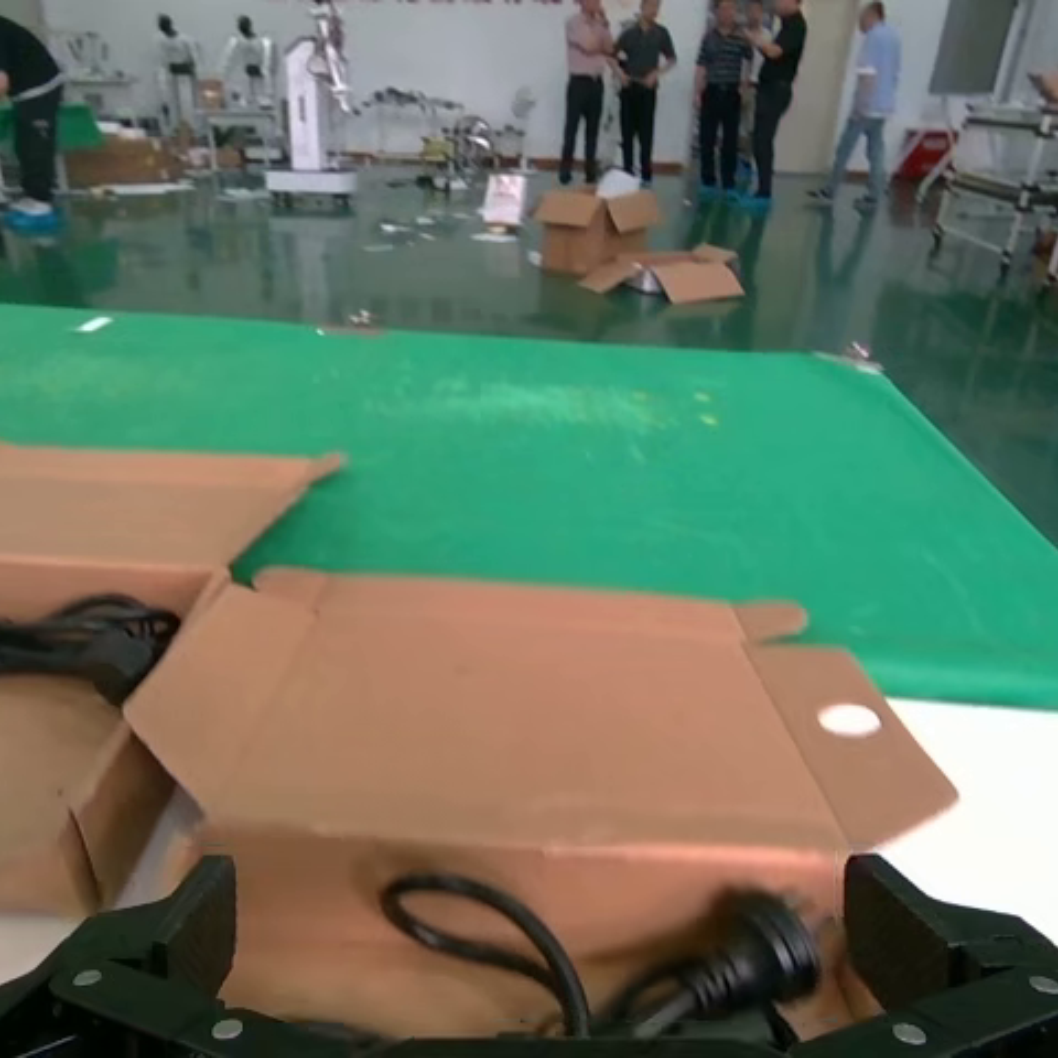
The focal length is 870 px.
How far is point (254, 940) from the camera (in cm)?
31.6
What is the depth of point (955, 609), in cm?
50.4
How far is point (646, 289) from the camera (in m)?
3.445
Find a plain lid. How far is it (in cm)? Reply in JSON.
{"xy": [384, 706], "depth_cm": 37.8}
